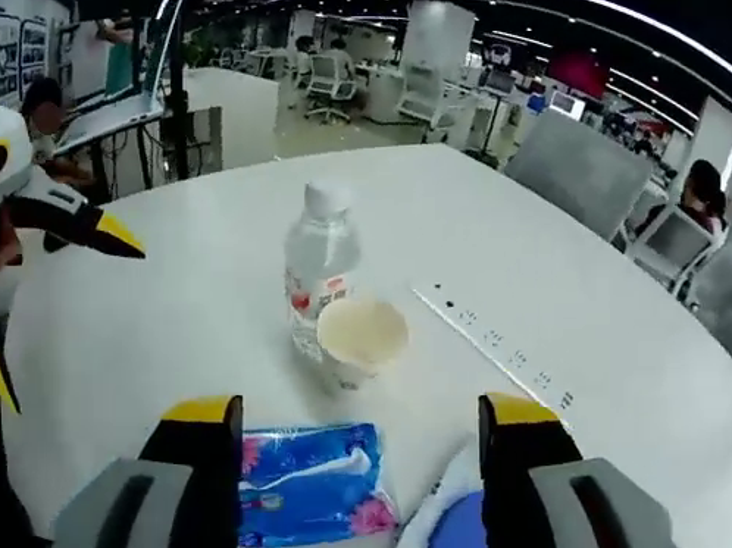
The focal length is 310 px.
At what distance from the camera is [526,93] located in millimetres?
2981

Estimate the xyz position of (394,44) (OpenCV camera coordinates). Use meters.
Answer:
(0.517, -3.840, 4.171)

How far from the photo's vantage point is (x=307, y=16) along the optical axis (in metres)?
3.924

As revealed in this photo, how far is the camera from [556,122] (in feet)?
2.682

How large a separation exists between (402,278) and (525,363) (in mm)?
202

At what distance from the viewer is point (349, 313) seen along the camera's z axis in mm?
256

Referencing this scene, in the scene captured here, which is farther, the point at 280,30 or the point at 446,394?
the point at 280,30

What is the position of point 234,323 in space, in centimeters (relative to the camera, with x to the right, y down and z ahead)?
(-14.5, 5.7, 32.0)

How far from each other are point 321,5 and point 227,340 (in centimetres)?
607.5

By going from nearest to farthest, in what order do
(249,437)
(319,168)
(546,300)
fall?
(249,437), (546,300), (319,168)

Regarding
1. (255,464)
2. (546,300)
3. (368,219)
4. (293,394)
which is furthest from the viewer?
(368,219)

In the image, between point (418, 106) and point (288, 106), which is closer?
point (418, 106)

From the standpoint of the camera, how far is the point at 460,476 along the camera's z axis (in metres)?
0.218

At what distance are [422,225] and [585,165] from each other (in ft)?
2.236

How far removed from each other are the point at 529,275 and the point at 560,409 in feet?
0.826

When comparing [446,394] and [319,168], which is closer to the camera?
[446,394]

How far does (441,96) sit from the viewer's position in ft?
8.387

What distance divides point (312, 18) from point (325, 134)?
3.022 m

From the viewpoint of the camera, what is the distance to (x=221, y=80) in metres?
1.795

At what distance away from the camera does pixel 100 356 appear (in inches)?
9.49

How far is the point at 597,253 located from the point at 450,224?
16.38 inches

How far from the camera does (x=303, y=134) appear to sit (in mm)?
3081

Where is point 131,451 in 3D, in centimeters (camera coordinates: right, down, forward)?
(-20.8, 16.5, 18.5)
